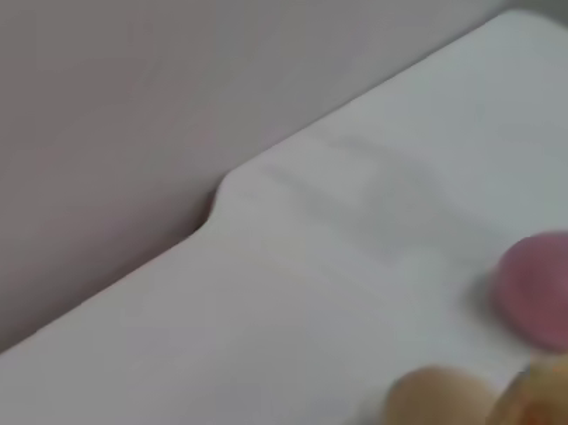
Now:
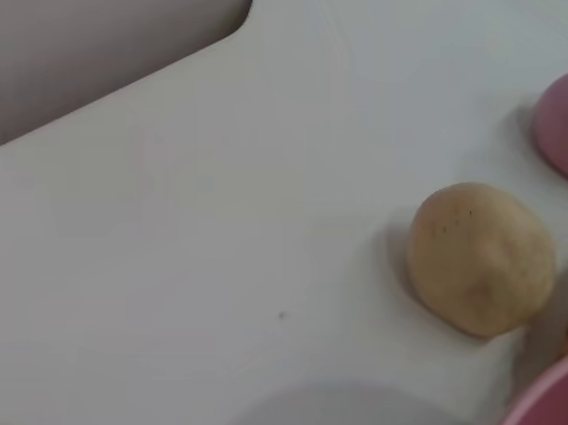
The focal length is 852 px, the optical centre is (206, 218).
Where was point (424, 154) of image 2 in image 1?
[389, 332]
